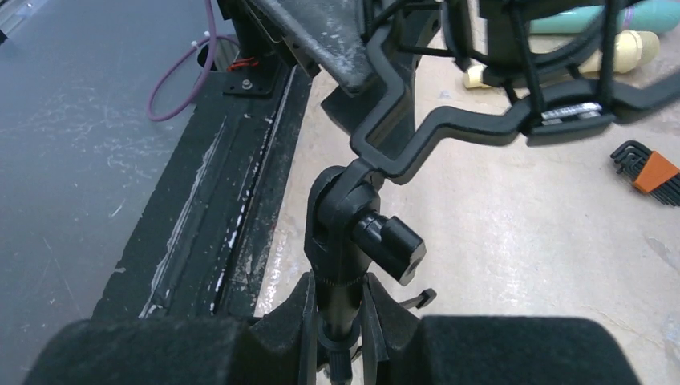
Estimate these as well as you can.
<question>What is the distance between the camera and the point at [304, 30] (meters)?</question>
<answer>0.120 m</answer>
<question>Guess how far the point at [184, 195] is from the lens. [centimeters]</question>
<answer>38.8 cm</answer>
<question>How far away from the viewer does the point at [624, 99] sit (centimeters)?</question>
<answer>9.4 cm</answer>
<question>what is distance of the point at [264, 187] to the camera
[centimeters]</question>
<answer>39.7 cm</answer>
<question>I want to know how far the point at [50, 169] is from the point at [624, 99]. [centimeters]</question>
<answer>54.6 cm</answer>
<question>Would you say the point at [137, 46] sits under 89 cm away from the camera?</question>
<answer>Yes</answer>
